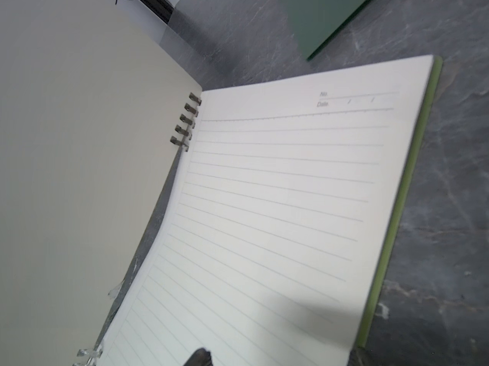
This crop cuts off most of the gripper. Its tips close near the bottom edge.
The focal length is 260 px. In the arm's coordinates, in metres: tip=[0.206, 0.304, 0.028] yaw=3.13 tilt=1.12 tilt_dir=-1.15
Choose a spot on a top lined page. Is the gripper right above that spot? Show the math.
Top lined page: at (254, 279)
Where the gripper would land: (313, 361)
Error right in the picture: about -0.033 m
Error up in the picture: about 0.037 m
Picture right, in the arm's axes = (cos(yaw), sin(yaw)) = (cos(3.13), sin(3.13)) = (-1.000, 0.012)
Picture up, in the arm's axes = (-sin(yaw), cos(yaw)) = (-0.012, -1.000)
Move = error right * picture right + error up * picture up = -0.033 * (-1.000, 0.012) + 0.037 * (-0.012, -1.000) = (0.033, -0.037) m
New position = tip + move = (0.206, 0.304) + (0.033, -0.037) = (0.239, 0.267) m
Length of the move = sqrt(0.033^2 + (-0.037)^2) = 0.050 m
Lined up (within 0.02 m)? 0.050 >= 0.02, so no
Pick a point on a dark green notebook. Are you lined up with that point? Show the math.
Dark green notebook: at (320, 7)
Where the gripper would land: (313, 361)
Error right in the picture: about 0.026 m
Error up in the picture: about 0.215 m
Picture right, in the arm's axes = (cos(yaw), sin(yaw)) = (cos(3.13), sin(3.13)) = (-1.000, 0.012)
Picture up, in the arm's axes = (-sin(yaw), cos(yaw)) = (-0.012, -1.000)
Move = error right * picture right + error up * picture up = 0.026 * (-1.000, 0.012) + 0.215 * (-0.012, -1.000) = (-0.029, -0.215) m
New position = tip + move = (0.206, 0.304) + (-0.029, -0.215) = (0.177, 0.089) m
Length of the move = sqrt((-0.029)^2 + (-0.215)^2) = 0.217 m
Lined up (within 0.02 m)? 0.217 >= 0.02, so no
